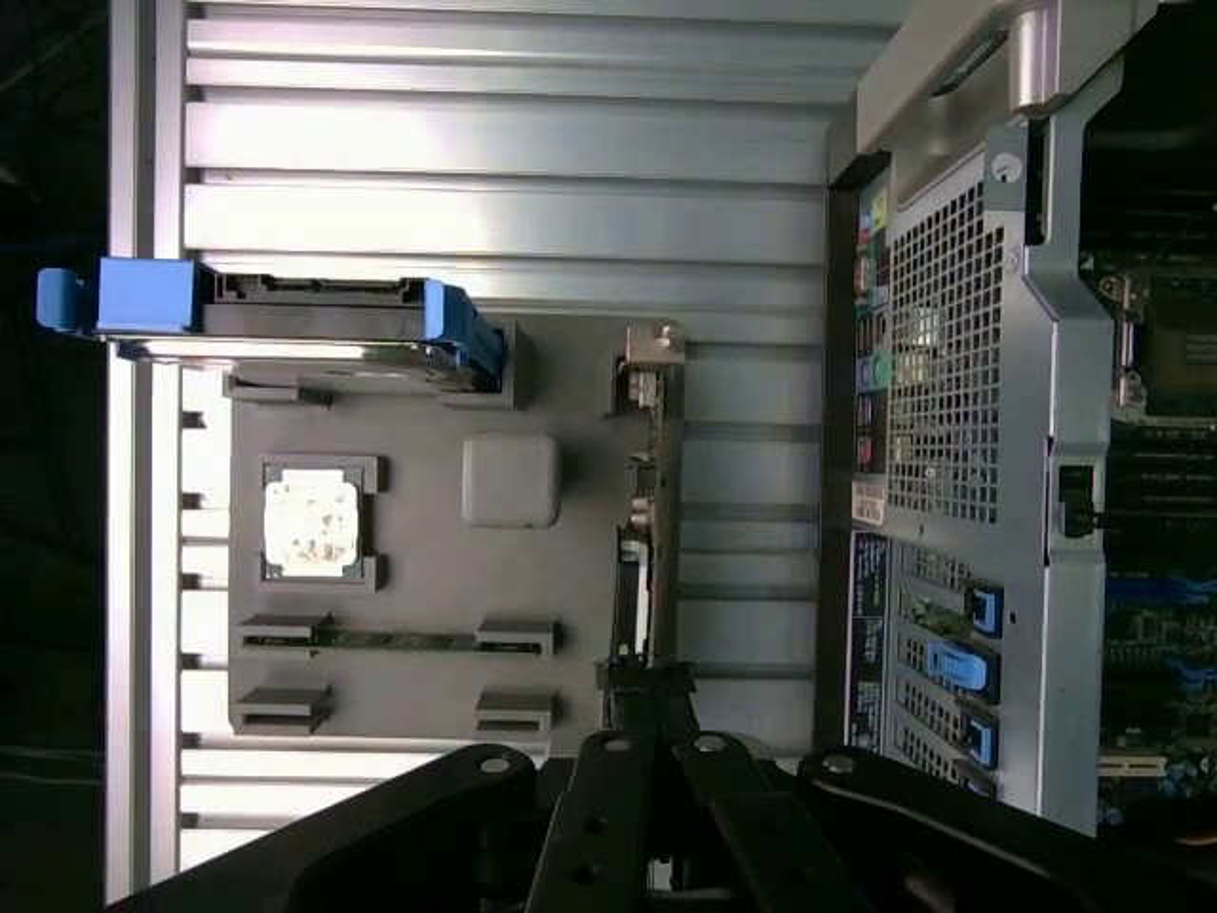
**Question:** Trimming the image upward from its lower edge, which of the blue carrier or the thin strip is the last to be trimmed off? Answer in JSON.
**Answer:** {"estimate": "the blue carrier"}

**Question:** Moving straight from the camera at a steady speed, which of the grey block at (512, 476) or the processor chip at (314, 520) would be reached later? Answer in JSON.
**Answer:** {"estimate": "the processor chip"}

**Question:** Would a block dropped immediately to the image-left of the blue carrier crowd the space between the blue carrier and the grey block at (512, 476)? Answer in JSON.
**Answer:** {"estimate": "no"}

**Question:** To centre the processor chip at (314, 520) in a zoomed-in view, which direction should the view window pan, left or right? Answer in JSON.
**Answer:** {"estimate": "left"}

**Question:** If the processor chip at (314, 520) were picked up and set down right beside the blue carrier, would it have moved mostly toward the camera or away from the camera? Answer in JSON.
**Answer:** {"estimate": "toward the camera"}

**Question:** Which of the grey block at (512, 476) or the processor chip at (314, 520) does not have the other one to its right, from the camera's view? Answer in JSON.
**Answer:** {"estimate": "the grey block"}

